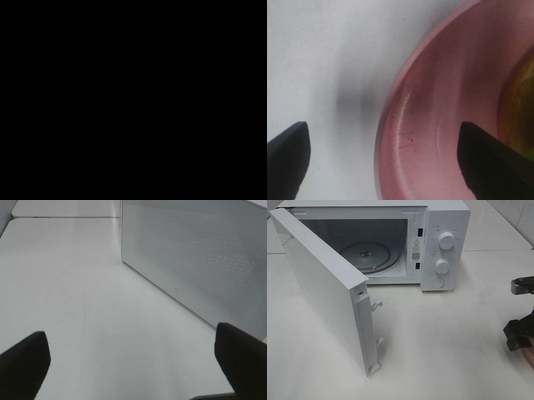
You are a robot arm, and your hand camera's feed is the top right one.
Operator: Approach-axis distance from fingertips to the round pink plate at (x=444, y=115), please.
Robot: Around 3.7 cm
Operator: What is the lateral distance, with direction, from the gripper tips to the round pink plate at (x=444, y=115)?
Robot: 4.2 cm to the right
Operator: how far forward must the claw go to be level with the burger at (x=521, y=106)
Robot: Around 2.9 cm
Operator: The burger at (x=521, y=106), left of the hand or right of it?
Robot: Right
